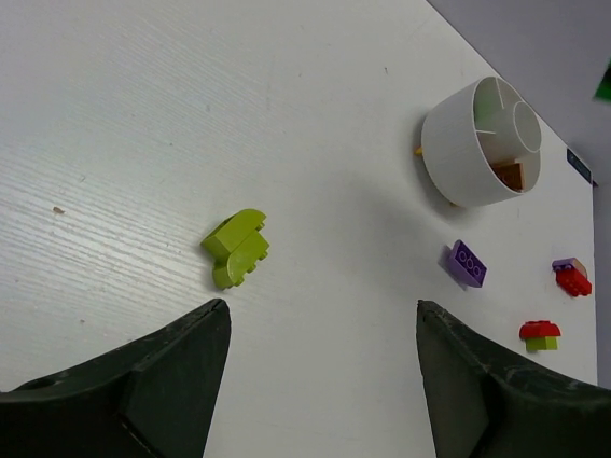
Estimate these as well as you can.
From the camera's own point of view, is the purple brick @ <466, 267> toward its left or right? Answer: Right
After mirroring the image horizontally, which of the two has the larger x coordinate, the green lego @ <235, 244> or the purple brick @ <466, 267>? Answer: The green lego
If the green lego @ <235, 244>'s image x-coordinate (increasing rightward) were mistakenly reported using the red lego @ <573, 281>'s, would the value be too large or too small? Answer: Too large
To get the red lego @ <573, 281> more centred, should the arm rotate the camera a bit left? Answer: No
